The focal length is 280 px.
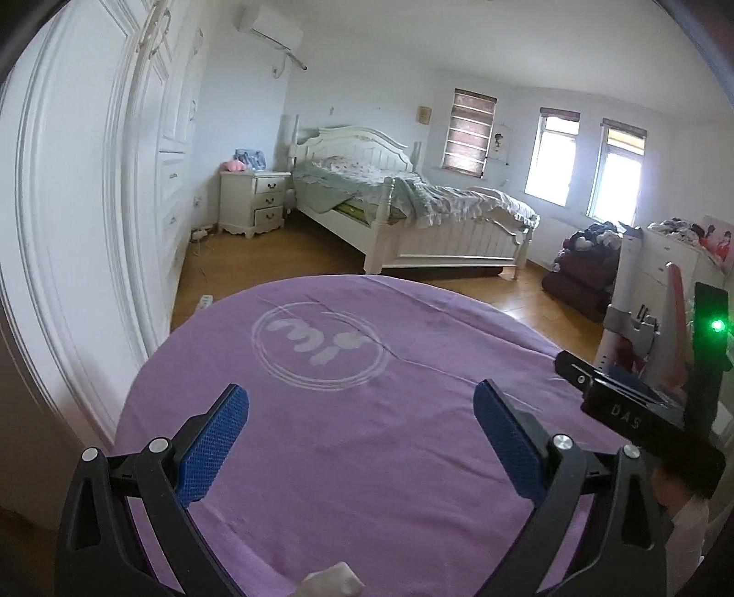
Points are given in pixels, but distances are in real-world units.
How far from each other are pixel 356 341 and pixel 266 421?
5.97 inches

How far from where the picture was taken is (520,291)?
2.353m

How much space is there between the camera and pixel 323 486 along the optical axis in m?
0.172

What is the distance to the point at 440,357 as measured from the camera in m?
0.333

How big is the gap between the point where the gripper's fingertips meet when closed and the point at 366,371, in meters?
0.163

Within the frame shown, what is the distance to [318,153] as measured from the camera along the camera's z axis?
303.0cm

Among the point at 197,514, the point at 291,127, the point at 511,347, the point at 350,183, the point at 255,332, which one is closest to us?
the point at 197,514

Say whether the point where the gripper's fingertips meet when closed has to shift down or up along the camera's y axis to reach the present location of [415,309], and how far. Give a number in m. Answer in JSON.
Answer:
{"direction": "up", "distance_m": 0.033}

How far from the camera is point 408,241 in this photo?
5.772 feet

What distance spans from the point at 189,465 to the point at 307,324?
28.7 centimetres

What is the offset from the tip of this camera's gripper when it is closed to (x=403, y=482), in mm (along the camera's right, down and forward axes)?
(32, 96, 52)

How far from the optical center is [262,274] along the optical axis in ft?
5.849

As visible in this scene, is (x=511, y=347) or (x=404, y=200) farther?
(x=404, y=200)

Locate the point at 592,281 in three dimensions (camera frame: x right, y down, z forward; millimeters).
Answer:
(2219, -254, 2050)

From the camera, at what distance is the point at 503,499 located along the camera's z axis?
17.0 cm

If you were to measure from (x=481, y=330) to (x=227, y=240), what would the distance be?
241.5 cm

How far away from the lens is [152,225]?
0.721 meters

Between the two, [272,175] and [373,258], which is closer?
[373,258]

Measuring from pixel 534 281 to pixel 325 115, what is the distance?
3.144 meters

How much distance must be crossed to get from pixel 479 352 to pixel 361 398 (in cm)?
18.7

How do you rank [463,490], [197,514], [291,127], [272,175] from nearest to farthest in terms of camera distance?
[197,514] → [463,490] → [272,175] → [291,127]

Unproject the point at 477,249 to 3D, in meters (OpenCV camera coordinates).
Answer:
(0.947, -0.478, 2.152)

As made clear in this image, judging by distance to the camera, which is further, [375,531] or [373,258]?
[373,258]

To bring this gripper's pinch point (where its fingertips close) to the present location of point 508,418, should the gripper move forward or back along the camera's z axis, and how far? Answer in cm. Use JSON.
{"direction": "back", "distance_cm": 5.0}

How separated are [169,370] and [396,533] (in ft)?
0.809

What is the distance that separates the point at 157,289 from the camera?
0.792 m

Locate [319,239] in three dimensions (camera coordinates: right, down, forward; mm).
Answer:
(-397, -647, 2606)
